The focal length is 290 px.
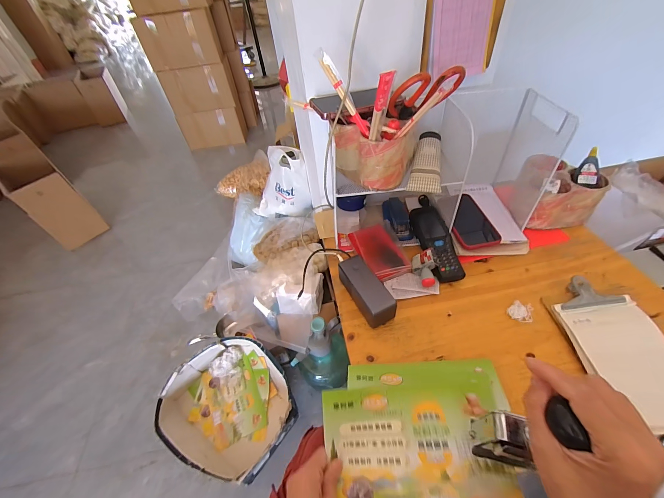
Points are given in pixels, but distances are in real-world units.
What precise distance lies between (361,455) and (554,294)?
0.43m

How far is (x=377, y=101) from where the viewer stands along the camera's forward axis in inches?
14.64

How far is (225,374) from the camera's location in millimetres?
822

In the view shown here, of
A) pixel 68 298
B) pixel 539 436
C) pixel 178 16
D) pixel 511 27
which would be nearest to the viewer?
pixel 539 436

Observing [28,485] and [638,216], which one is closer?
[28,485]

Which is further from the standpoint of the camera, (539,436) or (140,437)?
(140,437)

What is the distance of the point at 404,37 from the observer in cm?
51.1

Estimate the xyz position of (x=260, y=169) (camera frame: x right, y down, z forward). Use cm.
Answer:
(-33.1, -36.6, 132.7)

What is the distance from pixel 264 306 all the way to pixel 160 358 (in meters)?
0.51

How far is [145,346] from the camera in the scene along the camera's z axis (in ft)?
3.52

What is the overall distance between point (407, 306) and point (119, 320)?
3.811ft

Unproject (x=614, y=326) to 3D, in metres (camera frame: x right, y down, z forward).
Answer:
(0.446, 0.122, 0.457)

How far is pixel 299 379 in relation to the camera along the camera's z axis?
957mm

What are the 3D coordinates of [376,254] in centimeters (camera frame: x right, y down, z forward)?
(9.2, 1.2, 59.5)

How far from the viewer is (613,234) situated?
1.04 meters

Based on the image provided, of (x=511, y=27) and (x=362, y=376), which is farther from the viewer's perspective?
(x=511, y=27)

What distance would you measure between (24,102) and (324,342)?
2.38 m

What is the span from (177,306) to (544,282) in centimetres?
119.8

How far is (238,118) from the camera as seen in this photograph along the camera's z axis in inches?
73.13

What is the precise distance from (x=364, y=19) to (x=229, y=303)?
949mm

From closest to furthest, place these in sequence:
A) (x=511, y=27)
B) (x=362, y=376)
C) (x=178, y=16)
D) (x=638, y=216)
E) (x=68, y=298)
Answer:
(x=362, y=376) < (x=638, y=216) < (x=511, y=27) < (x=68, y=298) < (x=178, y=16)

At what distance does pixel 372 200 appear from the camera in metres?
0.73

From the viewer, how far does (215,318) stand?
1118mm
